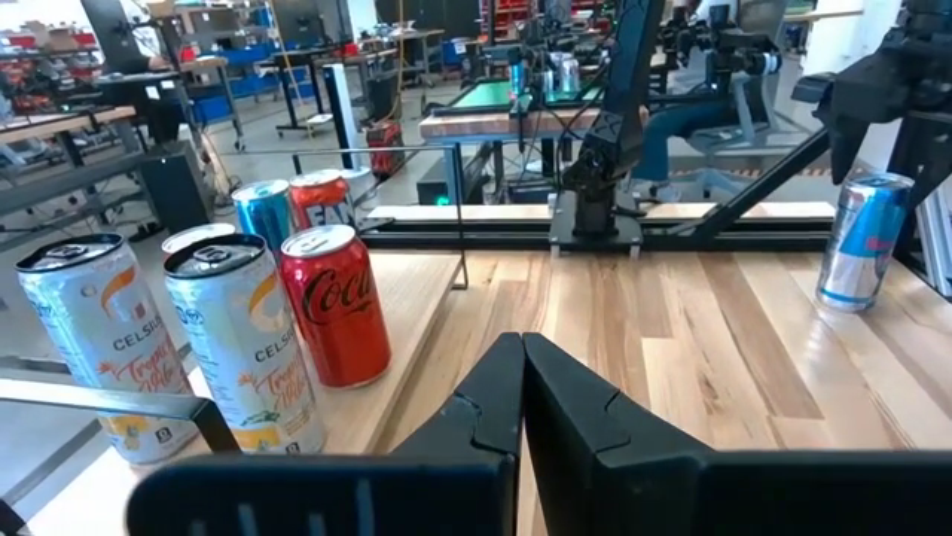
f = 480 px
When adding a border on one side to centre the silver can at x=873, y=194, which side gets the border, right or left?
Right
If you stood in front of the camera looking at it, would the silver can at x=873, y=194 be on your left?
Yes
